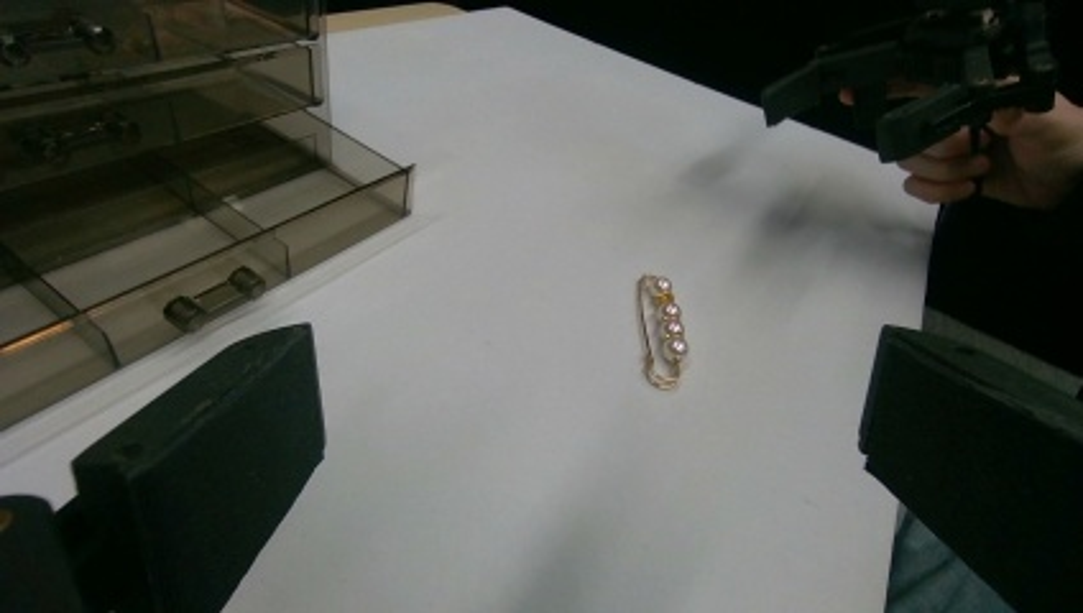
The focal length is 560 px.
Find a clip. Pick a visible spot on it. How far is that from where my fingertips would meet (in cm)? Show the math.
Where the fingertips would meet: pixel (591, 338), depth ≈ 11.2 cm
Clip: pixel (652, 287), depth ≈ 28.3 cm
Forward = object depth - fingertip depth = 28.3 - 11.2 = 17.1 cm
Right of the fingertips ≈ 4.7 cm
Down from the fingertips ≈ -1.6 cm
Straight-line distance = √(forward² + right² + down²) = √(17.1² + 4.7² + (-1.6)²) = 17.8 cm
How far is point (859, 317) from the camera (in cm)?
31.0
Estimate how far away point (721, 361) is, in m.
0.26
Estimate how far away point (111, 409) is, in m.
0.18
